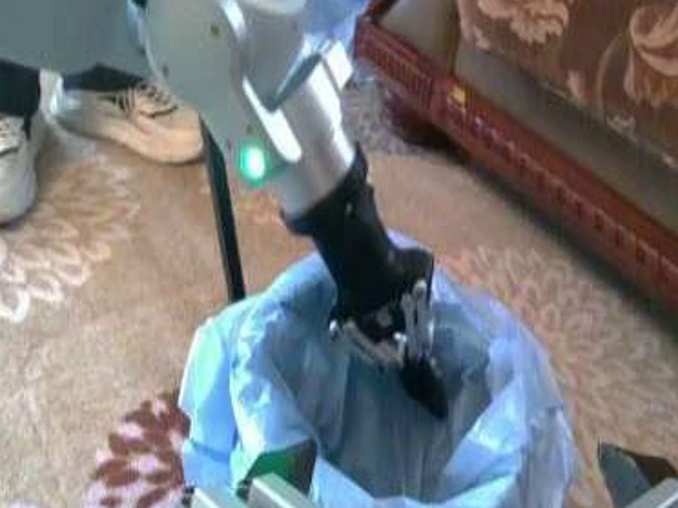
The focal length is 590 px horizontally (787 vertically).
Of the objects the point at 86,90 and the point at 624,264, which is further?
the point at 86,90

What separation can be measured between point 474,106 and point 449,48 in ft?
0.350

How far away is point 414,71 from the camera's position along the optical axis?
1.179 meters

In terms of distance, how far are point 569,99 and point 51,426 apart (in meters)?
0.748

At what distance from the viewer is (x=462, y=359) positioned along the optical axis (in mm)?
474

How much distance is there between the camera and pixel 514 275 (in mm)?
1011

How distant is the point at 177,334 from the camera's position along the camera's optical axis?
83.7 centimetres

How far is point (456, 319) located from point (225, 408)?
19.2 centimetres

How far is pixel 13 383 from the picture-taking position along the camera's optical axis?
751mm

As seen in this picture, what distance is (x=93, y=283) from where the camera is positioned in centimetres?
88.8

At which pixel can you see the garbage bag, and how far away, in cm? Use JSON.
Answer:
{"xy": [383, 403], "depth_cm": 49.2}

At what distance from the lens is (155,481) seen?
0.680m

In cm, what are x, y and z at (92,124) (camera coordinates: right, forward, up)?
(-43.6, 113.8, 17.4)

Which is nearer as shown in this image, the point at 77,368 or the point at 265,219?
the point at 77,368

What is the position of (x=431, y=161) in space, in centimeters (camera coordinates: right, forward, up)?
(20.0, 125.4, 14.8)

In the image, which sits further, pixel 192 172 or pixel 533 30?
pixel 192 172

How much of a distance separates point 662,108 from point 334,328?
538 millimetres

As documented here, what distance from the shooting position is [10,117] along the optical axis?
979mm
